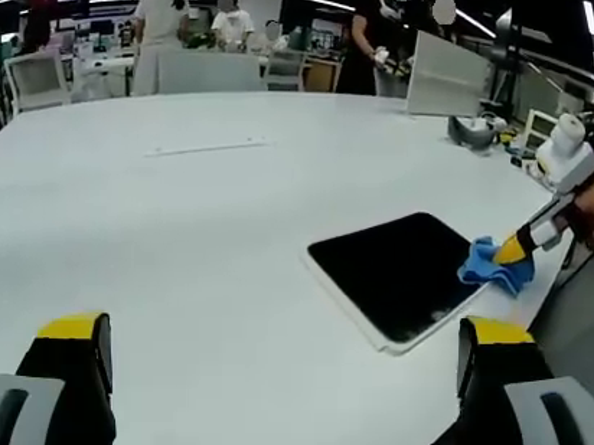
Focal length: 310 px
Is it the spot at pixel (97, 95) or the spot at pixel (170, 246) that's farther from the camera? The spot at pixel (97, 95)
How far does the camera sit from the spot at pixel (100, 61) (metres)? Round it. Approx. 2.0 m
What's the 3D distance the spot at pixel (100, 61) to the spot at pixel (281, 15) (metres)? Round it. Approx. 3.4 m
